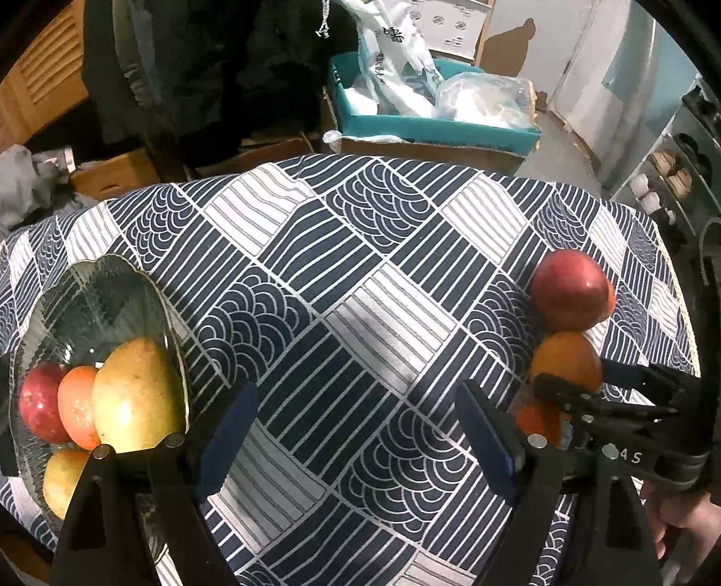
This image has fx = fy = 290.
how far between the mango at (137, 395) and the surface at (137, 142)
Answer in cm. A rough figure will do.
About 69 cm.
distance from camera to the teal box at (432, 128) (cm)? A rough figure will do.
About 36 cm.
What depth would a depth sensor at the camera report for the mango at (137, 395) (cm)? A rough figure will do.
About 11 cm.
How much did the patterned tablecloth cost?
The photo doesn't show the tablecloth's price, so I can't tell.
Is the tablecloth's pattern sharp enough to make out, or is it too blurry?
It is sharp enough that the stripes and curved scallops can be made out.
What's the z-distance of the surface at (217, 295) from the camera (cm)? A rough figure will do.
About 19 cm.
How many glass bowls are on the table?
One bowl
